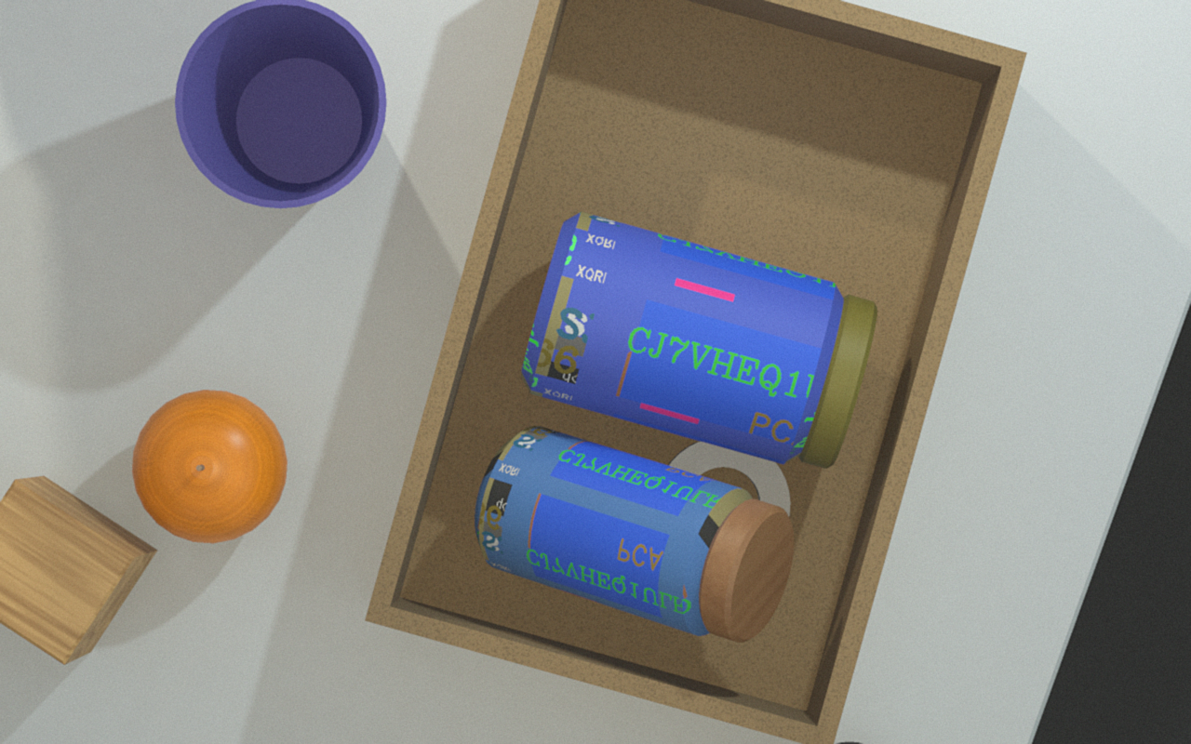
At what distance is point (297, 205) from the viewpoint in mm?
1402

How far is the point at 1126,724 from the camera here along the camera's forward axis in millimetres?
2167

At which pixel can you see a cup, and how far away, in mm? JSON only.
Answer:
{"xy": [280, 102], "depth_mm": 1491}

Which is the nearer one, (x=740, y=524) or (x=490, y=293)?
(x=740, y=524)

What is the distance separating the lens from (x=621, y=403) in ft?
4.688

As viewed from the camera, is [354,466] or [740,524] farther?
[354,466]

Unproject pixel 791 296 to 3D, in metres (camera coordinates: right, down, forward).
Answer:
(0.081, -0.031, 1.423)

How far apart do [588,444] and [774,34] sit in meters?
0.201

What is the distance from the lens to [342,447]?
1.493 meters

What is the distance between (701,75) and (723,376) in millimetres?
153

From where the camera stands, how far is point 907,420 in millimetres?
1418

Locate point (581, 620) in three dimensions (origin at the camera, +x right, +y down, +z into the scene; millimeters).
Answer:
(-6, 108, 1489)

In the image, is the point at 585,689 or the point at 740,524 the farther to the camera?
the point at 585,689

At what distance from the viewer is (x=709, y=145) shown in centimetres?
149.2

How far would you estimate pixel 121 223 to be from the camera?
4.902 ft

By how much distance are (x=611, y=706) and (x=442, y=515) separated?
11.1 cm

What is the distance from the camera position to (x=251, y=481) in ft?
4.719

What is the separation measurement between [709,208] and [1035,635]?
23.3 cm

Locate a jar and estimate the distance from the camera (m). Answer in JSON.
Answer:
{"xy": [634, 534], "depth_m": 1.401}
